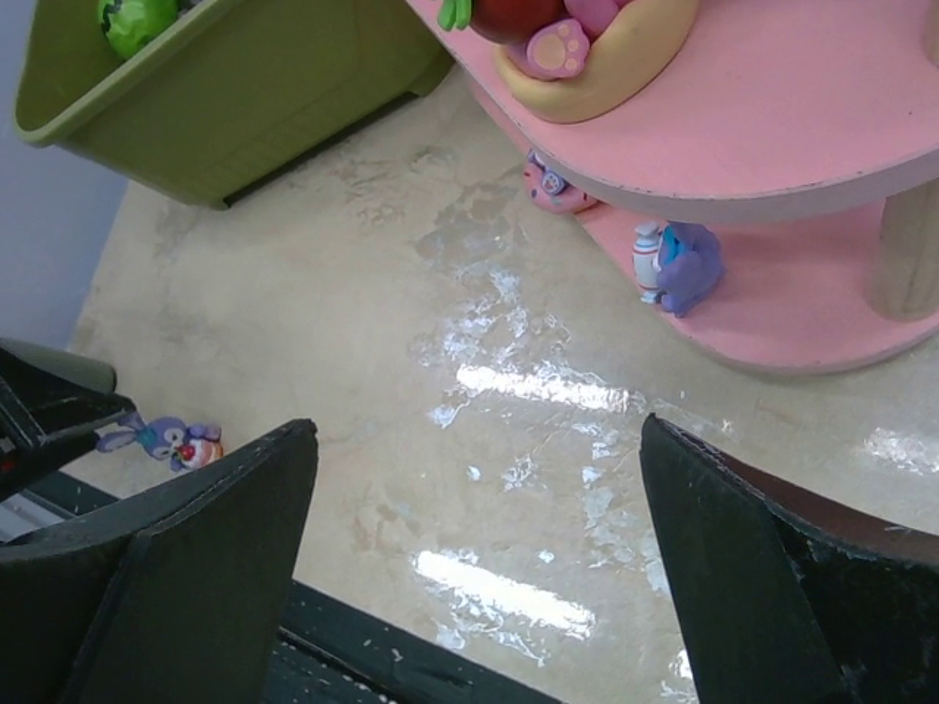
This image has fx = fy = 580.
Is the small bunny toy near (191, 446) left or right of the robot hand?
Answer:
Left
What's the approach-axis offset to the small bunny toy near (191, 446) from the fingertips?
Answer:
0.168 m
